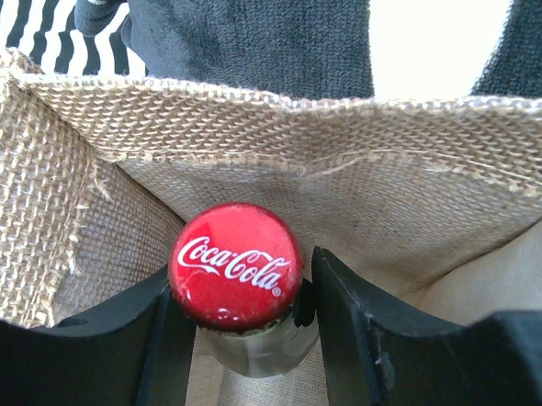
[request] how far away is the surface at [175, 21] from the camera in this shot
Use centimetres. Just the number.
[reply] 14.6
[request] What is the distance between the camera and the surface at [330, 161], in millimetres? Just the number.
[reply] 98
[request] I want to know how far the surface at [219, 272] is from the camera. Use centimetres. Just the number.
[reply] 8.5
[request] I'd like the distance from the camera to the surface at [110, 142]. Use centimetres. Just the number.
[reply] 9.4
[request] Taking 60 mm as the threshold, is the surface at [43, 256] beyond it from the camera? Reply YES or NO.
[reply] YES
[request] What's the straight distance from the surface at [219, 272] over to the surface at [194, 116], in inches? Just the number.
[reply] 1.5
